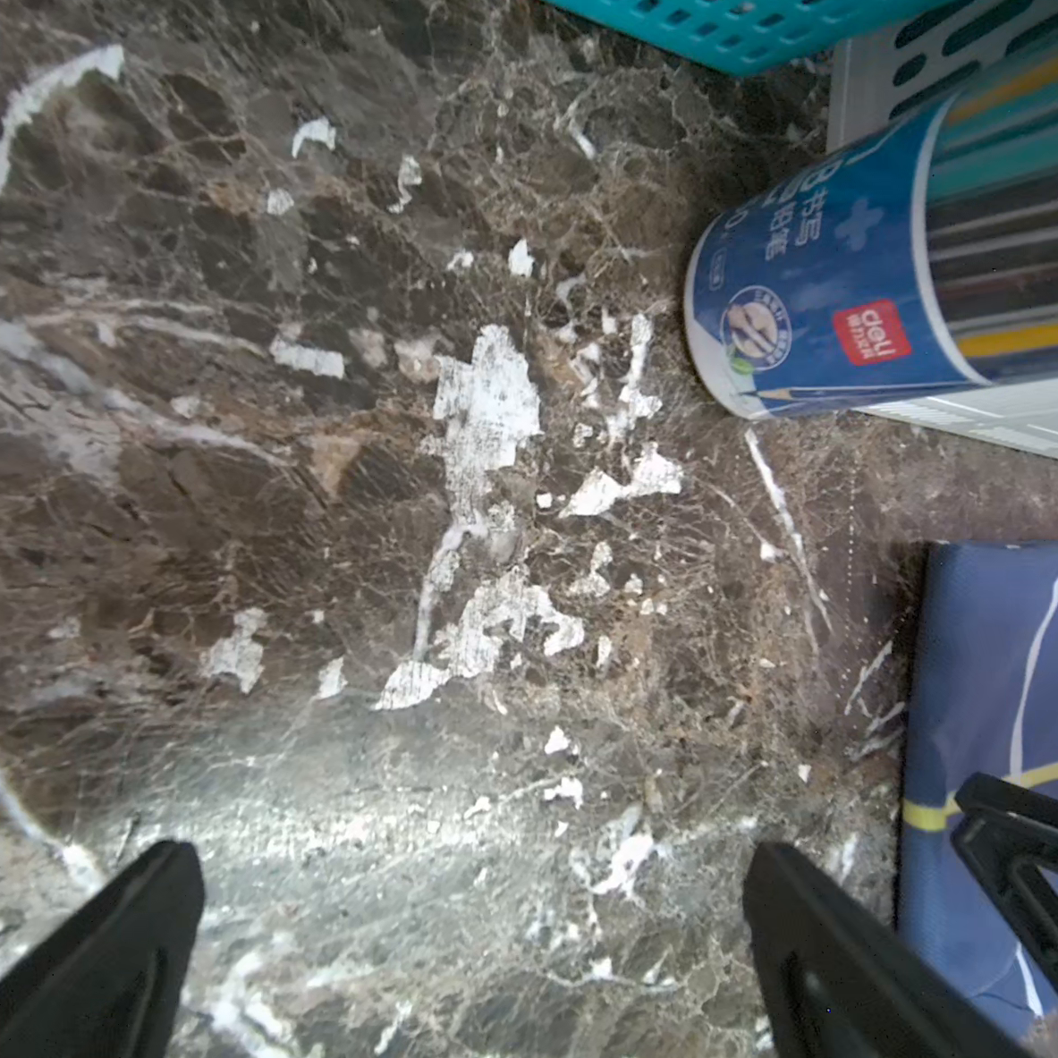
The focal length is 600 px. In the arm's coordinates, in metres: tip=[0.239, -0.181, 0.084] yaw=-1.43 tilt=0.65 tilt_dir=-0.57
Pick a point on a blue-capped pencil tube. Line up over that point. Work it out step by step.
Blue-capped pencil tube: at (935, 258)
Where the gripper would land: (354, 738)
Gap right in the image: about 0.103 m
Gap up in the image: about 0.106 m
Image right, in the arm's axes = (cos(yaw), sin(yaw)) = (cos(-1.43), sin(-1.43)) = (0.140, -0.990)
Image up, in the arm's axes = (-sin(yaw), cos(yaw)) = (0.990, 0.140)
Move = gap right * image right + gap up * image up = 0.103 * (0.140, -0.990) + 0.106 * (0.990, 0.140) = (0.119, -0.087) m
Goal = tip + move = (0.239, -0.181) + (0.119, -0.087) = (0.358, -0.268) m
Length of the move = sqrt(0.119^2 + (-0.087)^2) = 0.147 m
Lined up already (within 0.02 m)? 0.147 >= 0.02, so no
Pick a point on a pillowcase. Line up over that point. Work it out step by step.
Pillowcase: at (1019, 664)
Where the gripper would land: (354, 738)
Gap right in the image: about 0.289 m
Gap up in the image: about -0.004 m
Image right, in the arm's axes = (cos(yaw), sin(yaw)) = (cos(-1.43), sin(-1.43)) = (0.140, -0.990)
Image up, in the arm's axes = (-sin(yaw), cos(yaw)) = (0.990, 0.140)
Move = gap right * image right + gap up * image up = 0.289 * (0.140, -0.990) + (-0.004) * (0.990, 0.140) = (0.037, -0.287) m
Goal = tip + move = (0.239, -0.181) + (0.037, -0.287) = (0.276, -0.468) m
Length of the move = sqrt(0.037^2 + (-0.287)^2) = 0.289 m
Lined up already (within 0.02 m)? 0.289 >= 0.02, so no
